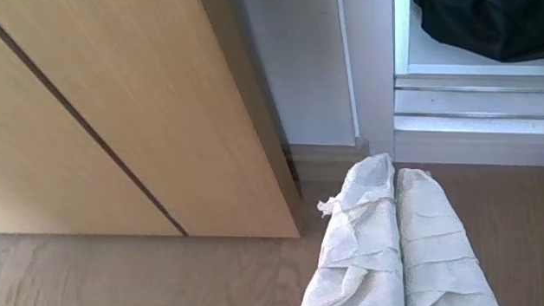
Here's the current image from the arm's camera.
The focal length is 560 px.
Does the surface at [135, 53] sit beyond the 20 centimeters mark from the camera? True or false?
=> True.
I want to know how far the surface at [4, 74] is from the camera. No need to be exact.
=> 48 centimeters.
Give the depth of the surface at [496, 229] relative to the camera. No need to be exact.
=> 73 centimeters.
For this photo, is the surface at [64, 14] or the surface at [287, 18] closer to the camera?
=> The surface at [64, 14].
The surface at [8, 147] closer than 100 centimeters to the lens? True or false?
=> True.
